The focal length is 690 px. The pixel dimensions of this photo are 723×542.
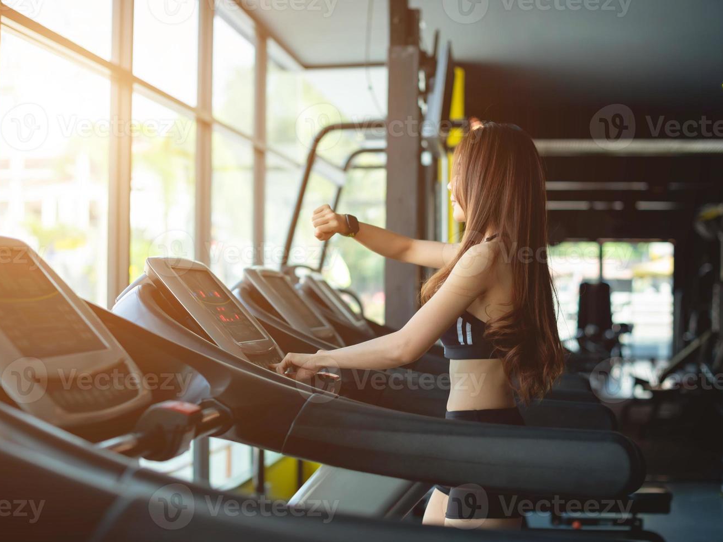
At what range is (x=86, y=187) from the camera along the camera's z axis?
11.1 ft

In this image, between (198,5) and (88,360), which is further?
(198,5)

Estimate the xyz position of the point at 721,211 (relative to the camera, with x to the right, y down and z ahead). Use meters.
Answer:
(3.24, -0.54, 6.21)

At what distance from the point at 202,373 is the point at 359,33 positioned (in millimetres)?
4821

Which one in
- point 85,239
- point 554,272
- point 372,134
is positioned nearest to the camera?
point 554,272

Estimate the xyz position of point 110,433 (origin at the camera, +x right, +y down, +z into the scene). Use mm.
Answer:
(-361, 233, 983)

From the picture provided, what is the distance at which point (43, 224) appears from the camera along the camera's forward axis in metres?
3.09

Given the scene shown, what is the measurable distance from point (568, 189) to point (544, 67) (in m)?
4.05

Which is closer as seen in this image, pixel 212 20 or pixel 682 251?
pixel 212 20

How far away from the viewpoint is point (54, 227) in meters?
3.20

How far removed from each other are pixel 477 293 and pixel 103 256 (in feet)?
8.31

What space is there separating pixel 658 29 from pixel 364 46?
2.35 m

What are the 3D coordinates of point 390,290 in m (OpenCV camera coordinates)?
(0.13, 0.09, 3.17)

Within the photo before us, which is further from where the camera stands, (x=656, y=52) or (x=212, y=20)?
(x=656, y=52)

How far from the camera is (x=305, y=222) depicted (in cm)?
698

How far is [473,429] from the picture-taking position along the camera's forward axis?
3.38ft

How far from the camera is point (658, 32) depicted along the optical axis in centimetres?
546

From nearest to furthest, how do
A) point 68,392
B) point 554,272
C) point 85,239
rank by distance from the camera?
point 68,392 < point 554,272 < point 85,239

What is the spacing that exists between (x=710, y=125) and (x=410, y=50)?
6.35 metres

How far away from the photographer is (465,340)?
1528 millimetres

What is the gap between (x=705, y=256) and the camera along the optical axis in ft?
34.8

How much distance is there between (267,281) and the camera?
7.73ft

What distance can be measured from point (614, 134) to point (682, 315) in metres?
4.02
